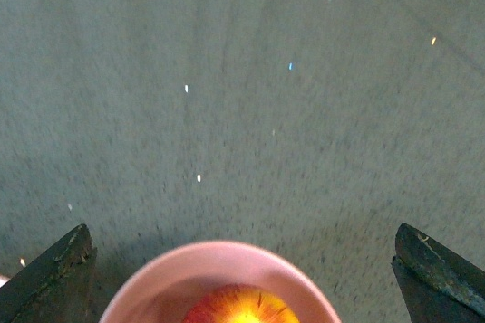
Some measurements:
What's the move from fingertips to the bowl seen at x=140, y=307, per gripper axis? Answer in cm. Left: 4.4 cm, then down: 10.3 cm, then forward: 5.2 cm.
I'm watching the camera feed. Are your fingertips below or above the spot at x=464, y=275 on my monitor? Above.
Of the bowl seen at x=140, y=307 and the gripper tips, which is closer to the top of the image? The gripper tips.
